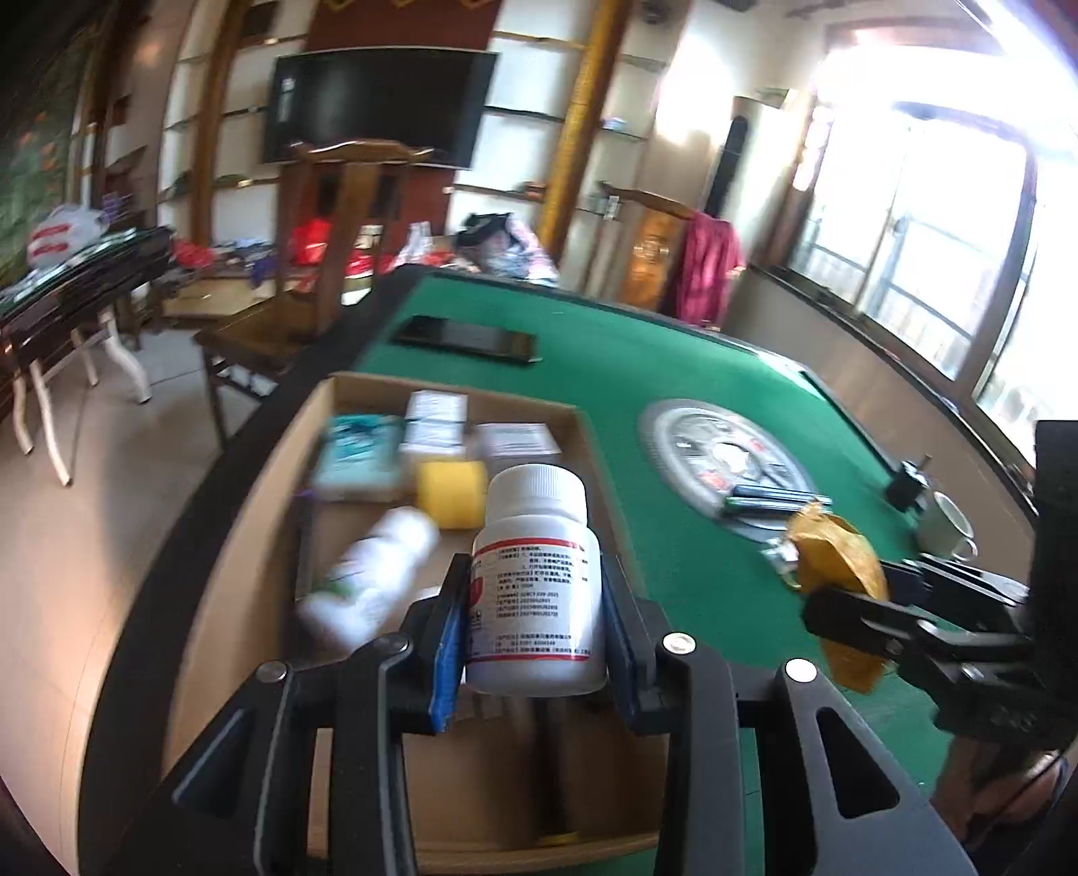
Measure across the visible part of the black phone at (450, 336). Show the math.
True size ≈ 15.7 cm
Edge pixels: (399, 328), (537, 350)
Apparent size = √((537 − 399)² + (350 − 328)²) = 140 px
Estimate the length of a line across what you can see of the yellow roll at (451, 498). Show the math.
True size ≈ 4.0 cm
Edge pixels: (451, 459), (451, 530)
Apparent size = 530 − 459 = 71 px
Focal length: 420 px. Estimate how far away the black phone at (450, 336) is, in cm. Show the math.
Depth = focal length × true size ÷ apparent size = 420 × 15.7 ÷ 140 = 47.1 cm
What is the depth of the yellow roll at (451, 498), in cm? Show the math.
Depth = focal length × true size ÷ apparent size = 420 × 4.0 ÷ 71 = 23.7 cm
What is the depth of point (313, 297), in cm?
81.6
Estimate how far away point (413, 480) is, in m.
0.244
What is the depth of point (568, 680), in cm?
8.1
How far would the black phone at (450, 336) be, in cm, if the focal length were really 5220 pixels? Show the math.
Depth = focal length × true size ÷ apparent size = 5220 × 15.7 ÷ 140 = 585.4 cm
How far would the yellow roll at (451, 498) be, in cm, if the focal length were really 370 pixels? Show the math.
Depth = focal length × true size ÷ apparent size = 370 × 4.0 ÷ 71 = 20.8 cm
